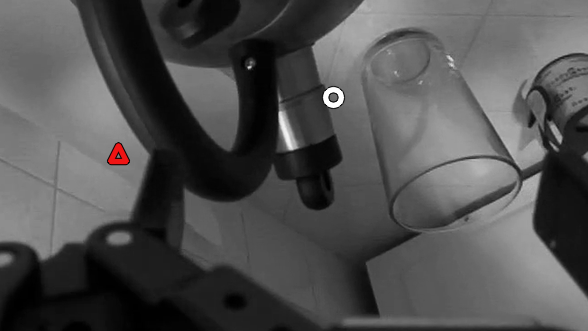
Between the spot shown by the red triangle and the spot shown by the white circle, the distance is 0.179 metres.
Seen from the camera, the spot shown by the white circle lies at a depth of 0.544 metres.
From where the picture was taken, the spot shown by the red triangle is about 0.493 metres away.
